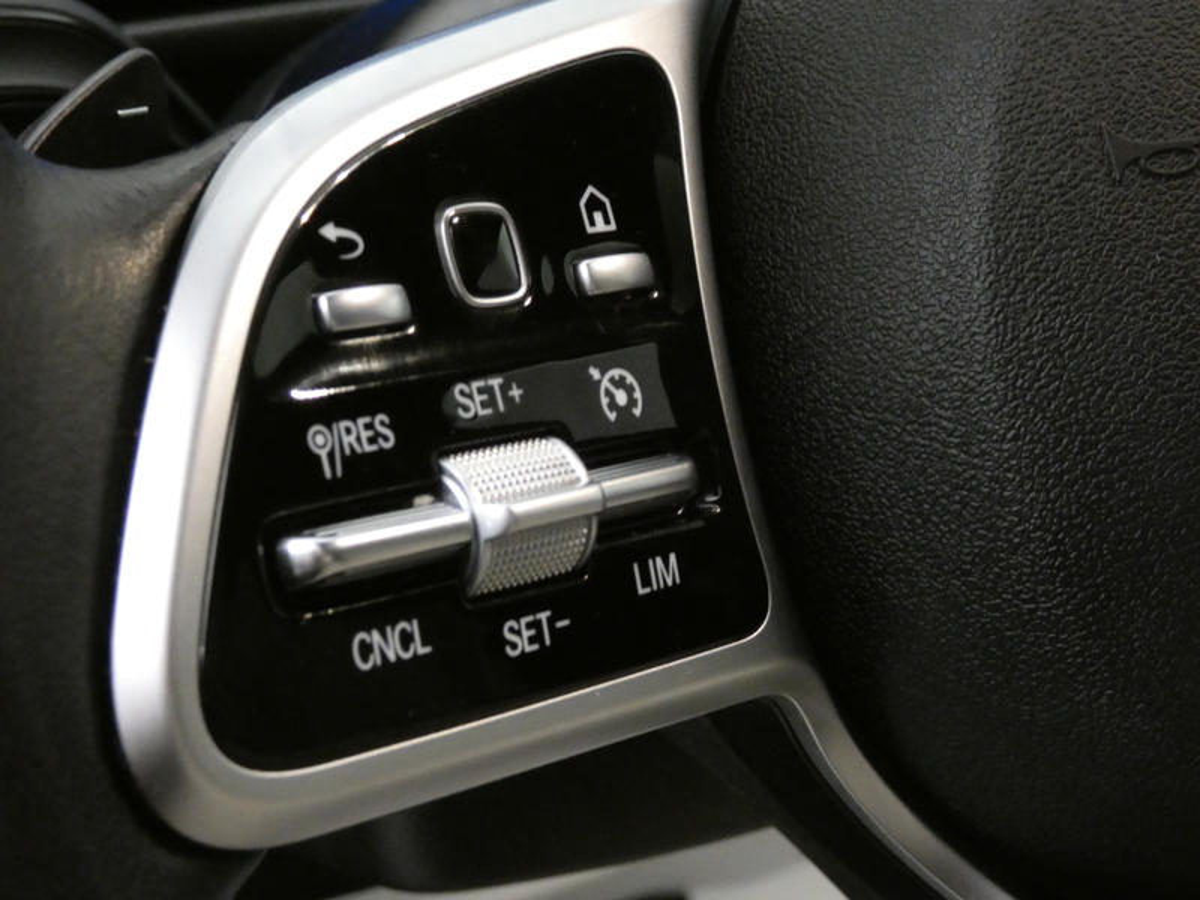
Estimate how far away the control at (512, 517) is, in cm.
22.6
